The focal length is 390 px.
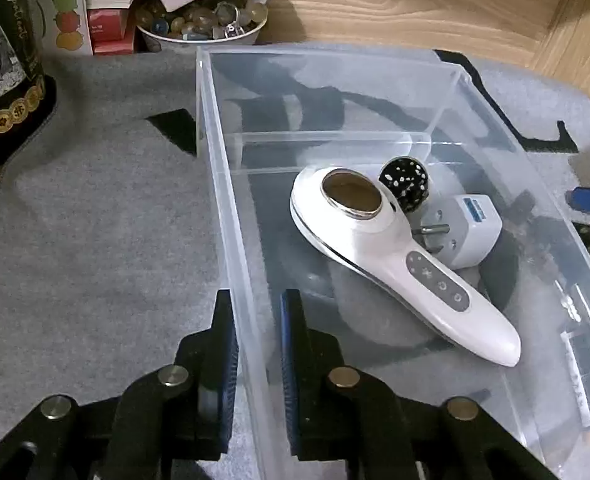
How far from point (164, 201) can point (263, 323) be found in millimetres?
87

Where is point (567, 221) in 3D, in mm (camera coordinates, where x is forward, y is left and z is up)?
(153, -133, 6)

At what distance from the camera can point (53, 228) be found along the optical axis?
0.589 ft

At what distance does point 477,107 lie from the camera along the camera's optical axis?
19.9 centimetres

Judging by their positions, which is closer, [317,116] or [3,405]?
[3,405]

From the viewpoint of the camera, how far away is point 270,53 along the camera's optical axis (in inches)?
6.81

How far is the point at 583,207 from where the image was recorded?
256mm

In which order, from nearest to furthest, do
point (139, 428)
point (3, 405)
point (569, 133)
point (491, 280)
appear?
point (139, 428) < point (3, 405) < point (491, 280) < point (569, 133)

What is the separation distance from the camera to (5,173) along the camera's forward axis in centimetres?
16.7

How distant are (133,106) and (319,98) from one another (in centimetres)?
12.6

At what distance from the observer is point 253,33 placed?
0.26 m

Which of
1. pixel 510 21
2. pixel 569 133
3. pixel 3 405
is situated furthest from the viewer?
pixel 510 21

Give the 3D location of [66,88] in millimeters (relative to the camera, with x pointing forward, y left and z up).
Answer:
(201, 146, 95)

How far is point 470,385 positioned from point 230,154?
186 mm

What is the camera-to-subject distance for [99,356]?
0.499ft

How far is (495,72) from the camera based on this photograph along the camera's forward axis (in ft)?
1.17

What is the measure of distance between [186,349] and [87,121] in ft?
0.64

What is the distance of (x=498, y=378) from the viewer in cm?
18.1

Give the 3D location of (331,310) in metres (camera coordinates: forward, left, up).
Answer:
(0.188, -0.018, -0.035)

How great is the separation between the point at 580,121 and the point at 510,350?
0.35 m

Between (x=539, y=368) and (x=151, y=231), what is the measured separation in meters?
0.24

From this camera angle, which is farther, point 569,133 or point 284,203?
point 569,133

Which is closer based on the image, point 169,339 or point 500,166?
point 169,339
